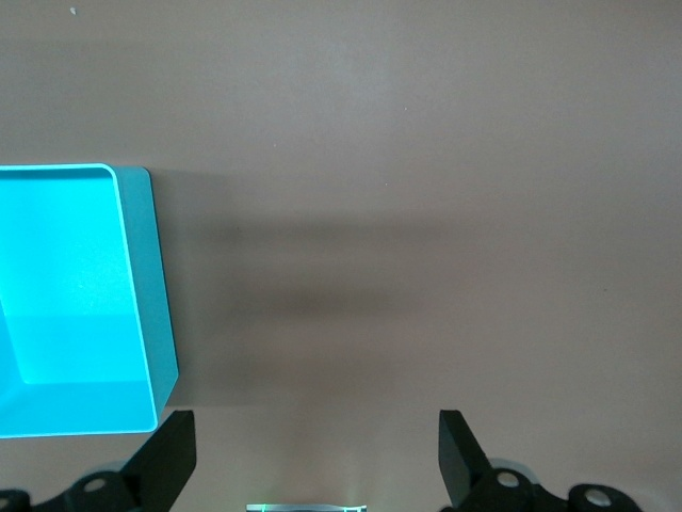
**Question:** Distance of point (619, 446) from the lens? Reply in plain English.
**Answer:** About 25.8 in.

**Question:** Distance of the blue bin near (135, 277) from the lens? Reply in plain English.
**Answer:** About 17.7 in.

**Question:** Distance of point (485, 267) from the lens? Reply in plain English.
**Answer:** About 22.1 in.

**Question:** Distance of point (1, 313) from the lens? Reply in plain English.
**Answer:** About 21.9 in.

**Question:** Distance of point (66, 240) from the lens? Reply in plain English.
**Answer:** About 21.0 in.

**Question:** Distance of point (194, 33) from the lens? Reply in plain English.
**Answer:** About 18.4 in.

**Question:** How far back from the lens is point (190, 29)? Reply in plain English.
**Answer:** Somewhere near 18.4 in.

